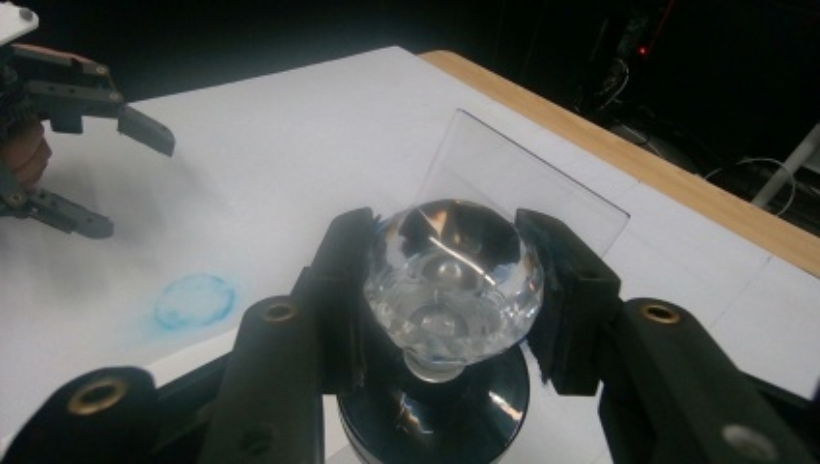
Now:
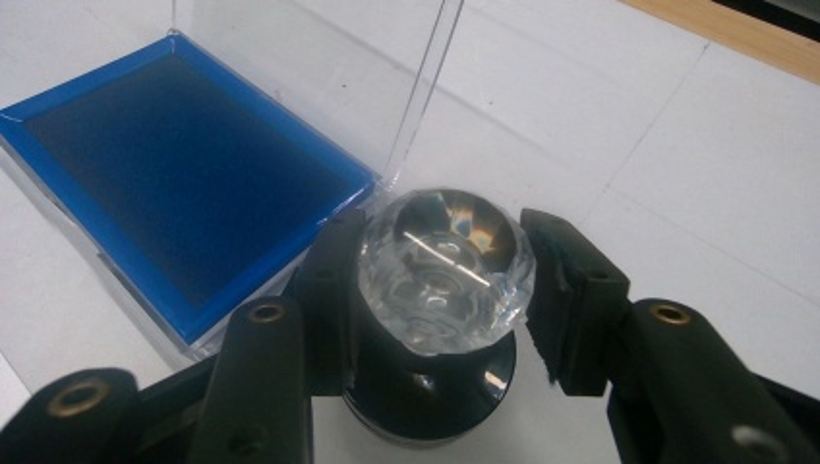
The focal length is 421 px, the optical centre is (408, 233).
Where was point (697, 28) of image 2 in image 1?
[764, 238]
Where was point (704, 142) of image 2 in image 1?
[764, 332]
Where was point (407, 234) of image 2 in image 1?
moved
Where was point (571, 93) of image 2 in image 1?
[663, 280]
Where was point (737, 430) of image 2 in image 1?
on the gripper
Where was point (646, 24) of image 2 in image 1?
[721, 235]
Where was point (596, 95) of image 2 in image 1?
[682, 285]
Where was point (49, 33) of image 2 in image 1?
[331, 191]
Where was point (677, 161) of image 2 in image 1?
[742, 343]
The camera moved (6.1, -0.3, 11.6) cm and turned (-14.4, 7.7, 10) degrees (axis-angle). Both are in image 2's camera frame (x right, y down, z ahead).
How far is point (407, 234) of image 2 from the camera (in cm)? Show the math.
In image 1: it moved, so can't triangulate
Depth by eye ≈ 8.9 cm
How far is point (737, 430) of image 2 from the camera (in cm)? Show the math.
In image 1: it moves with the camera, so can't triangulate
Depth by eye ≈ 5.0 cm
